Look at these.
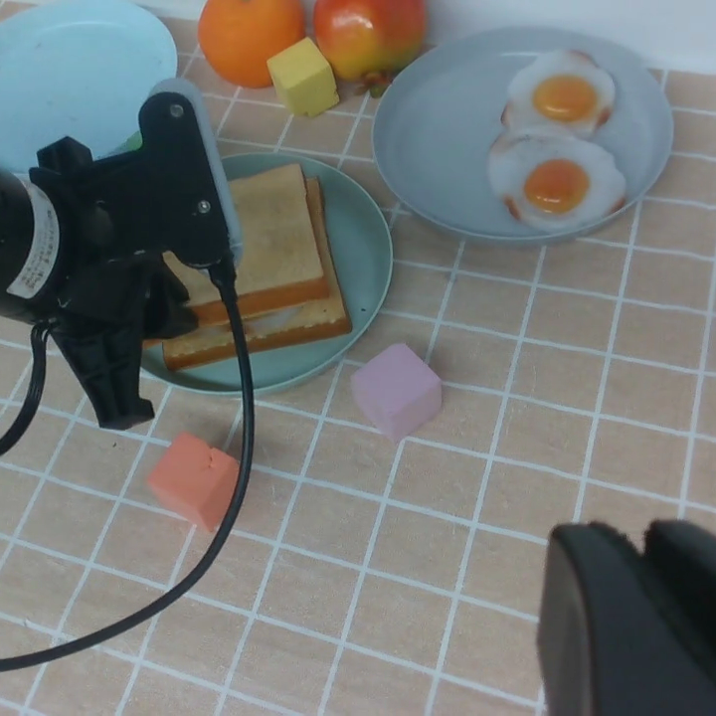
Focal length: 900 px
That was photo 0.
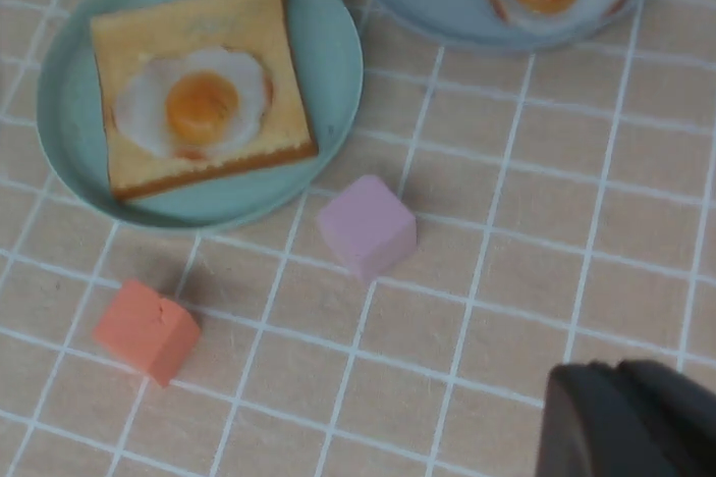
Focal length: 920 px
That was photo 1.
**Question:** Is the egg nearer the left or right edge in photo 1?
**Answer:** left

